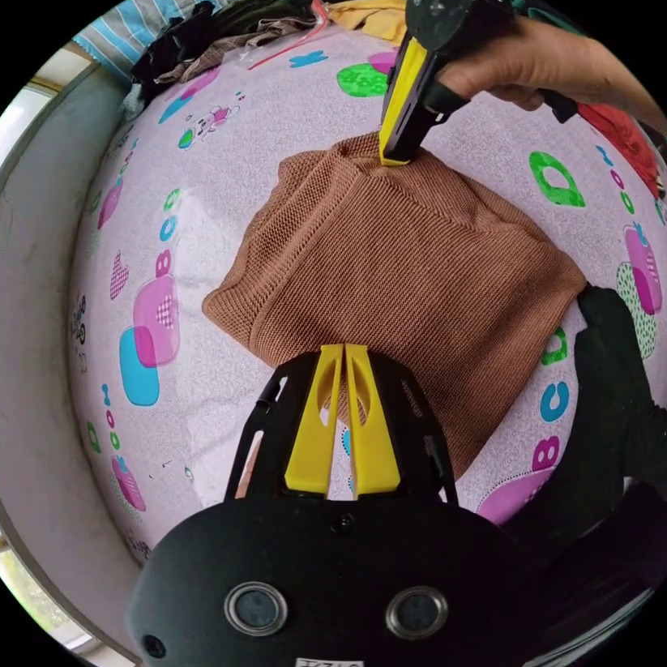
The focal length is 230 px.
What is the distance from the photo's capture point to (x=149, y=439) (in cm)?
26.9

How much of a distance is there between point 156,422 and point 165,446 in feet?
0.126

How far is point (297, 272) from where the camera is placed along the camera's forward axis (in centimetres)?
17.2

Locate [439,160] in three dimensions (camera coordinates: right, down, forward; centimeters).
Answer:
(9.2, -15.3, 15.6)

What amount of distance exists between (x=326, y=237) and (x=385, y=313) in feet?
0.243

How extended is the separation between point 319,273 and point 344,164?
104mm

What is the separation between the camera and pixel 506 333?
0.478ft

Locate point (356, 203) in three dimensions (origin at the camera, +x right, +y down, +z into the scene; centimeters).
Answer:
(1.8, -10.3, 16.5)

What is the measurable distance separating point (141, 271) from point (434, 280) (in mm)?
401

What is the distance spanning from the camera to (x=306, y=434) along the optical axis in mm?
74

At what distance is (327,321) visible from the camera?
6.49 inches

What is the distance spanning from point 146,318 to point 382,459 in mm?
363

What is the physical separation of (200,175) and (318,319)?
309 mm

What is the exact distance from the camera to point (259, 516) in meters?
0.044

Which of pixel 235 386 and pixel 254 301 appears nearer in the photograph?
pixel 254 301

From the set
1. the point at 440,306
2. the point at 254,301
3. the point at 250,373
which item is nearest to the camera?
the point at 440,306

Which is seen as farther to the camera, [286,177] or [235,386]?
[235,386]

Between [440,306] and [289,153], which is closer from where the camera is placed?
[440,306]

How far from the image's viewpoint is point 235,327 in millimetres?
186

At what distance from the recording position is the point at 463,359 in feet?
0.497

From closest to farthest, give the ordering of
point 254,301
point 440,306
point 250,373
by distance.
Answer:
point 440,306 → point 254,301 → point 250,373

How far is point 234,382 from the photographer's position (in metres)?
0.231

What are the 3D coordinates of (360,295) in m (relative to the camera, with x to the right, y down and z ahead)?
(0.019, -0.027, 0.162)
